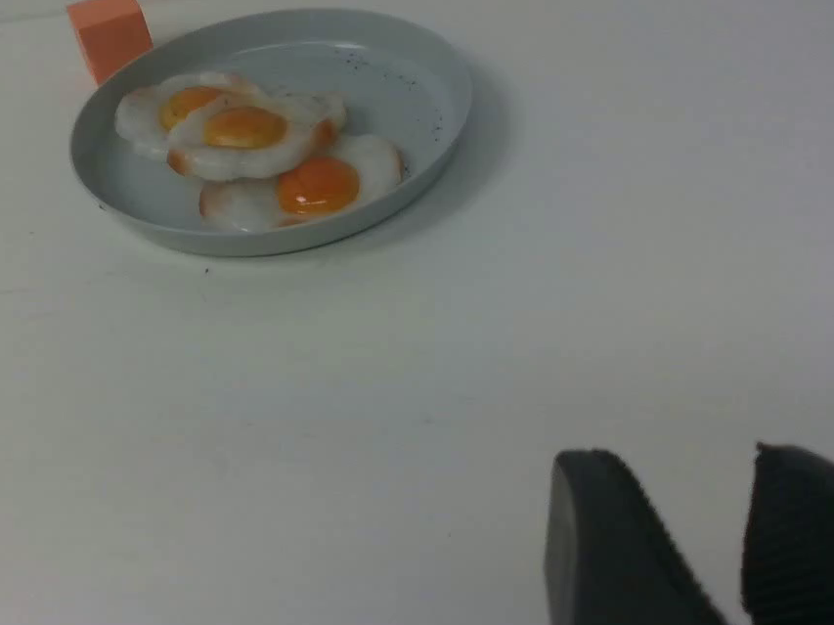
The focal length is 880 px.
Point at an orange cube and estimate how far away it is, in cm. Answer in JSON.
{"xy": [109, 27], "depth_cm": 46.7}
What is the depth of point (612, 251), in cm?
34.3
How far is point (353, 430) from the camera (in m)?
0.299
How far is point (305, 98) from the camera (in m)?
0.425
